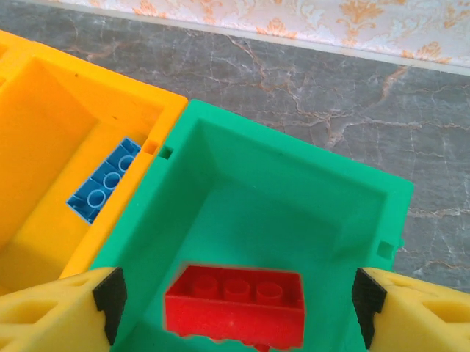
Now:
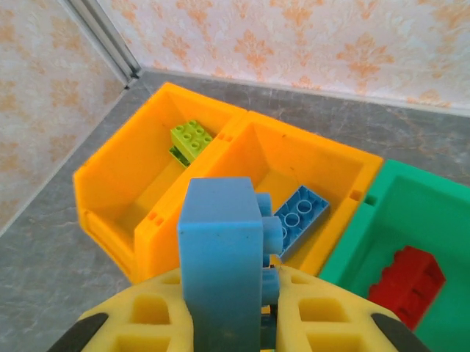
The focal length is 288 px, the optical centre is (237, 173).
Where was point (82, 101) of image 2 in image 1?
out of view
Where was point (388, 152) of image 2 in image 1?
[230, 91]
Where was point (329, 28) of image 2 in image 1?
out of view
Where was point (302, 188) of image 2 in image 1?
[125, 141]
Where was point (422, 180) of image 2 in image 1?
[225, 122]
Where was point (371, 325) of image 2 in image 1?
on the gripper
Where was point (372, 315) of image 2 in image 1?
on the gripper
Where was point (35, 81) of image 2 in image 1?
out of view
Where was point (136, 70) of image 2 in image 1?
out of view
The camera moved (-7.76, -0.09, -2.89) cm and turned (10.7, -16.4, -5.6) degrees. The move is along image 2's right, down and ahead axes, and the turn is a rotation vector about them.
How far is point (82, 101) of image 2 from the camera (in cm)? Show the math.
Same point in image 1: out of view, so can't triangulate
Depth ≈ 51.4 cm
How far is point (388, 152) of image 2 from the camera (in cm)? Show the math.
Same point in image 1: (230, 91)
Lens distortion: small
Corrected for the turn = (230, 91) rotated by (-10.7, 16.4, 5.6) degrees = (319, 149)
Parallax in x = 319 − 388 = -69 px
Pixels from centre = 319 − 237 = 82 px
Depth = (focal length × move right − pixels from centre × move ahead) / parallax = (288 × (-7.76) − 82 × (-2.89)) / (-69) = (-2234.88 − (-236.98)) / (-69) = -1997.9 / (-69) = 29.0 cm
